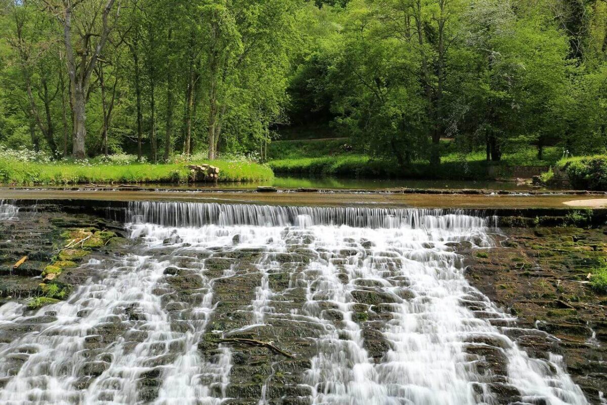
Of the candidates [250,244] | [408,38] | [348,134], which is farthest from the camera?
[348,134]

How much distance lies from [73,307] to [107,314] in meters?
0.69

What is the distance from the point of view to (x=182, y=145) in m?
35.7

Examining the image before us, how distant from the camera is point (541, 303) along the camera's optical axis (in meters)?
7.53

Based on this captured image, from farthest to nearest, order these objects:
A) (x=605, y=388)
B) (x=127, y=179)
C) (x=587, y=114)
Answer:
(x=587, y=114) > (x=127, y=179) > (x=605, y=388)

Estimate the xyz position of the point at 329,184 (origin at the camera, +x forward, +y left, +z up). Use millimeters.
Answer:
(23469, -1350, 975)

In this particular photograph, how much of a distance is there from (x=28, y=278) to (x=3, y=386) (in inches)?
109

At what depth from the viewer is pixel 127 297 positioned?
25.3ft

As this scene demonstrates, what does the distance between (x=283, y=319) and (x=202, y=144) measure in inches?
1033

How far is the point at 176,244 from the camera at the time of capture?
31.9ft

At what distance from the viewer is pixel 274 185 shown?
20.3m

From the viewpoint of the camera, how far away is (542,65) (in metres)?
23.8

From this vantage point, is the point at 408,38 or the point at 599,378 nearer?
the point at 599,378

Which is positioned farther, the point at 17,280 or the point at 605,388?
the point at 17,280

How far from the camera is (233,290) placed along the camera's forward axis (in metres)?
7.83

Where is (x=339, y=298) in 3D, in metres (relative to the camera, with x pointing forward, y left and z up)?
(7.73, -0.63, -1.68)

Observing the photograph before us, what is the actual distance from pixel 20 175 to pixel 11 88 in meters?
17.2

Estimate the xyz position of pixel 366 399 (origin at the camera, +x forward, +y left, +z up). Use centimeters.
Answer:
(580, -83, -257)

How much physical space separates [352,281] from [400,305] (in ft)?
3.29

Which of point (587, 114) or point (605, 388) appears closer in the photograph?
point (605, 388)

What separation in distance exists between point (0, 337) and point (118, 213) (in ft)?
14.6

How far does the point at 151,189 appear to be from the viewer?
45.6ft

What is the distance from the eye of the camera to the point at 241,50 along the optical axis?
20625mm
